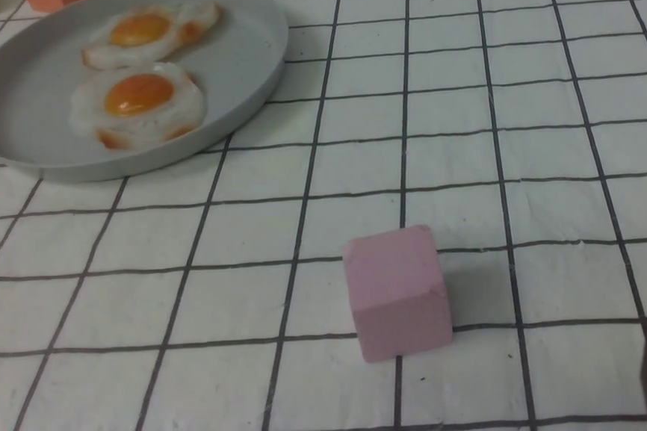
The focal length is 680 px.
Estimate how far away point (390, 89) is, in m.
0.39
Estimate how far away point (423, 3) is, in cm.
46.1
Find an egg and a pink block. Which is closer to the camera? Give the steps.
Egg: pixel (139, 107), depth ≈ 38.4 cm
Pink block: pixel (391, 265), depth ≈ 24.9 cm
Comparison: 24.9 < 38.4
Closer: pink block
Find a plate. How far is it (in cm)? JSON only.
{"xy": [13, 112], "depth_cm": 39.9}
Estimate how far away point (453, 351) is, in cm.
26.5
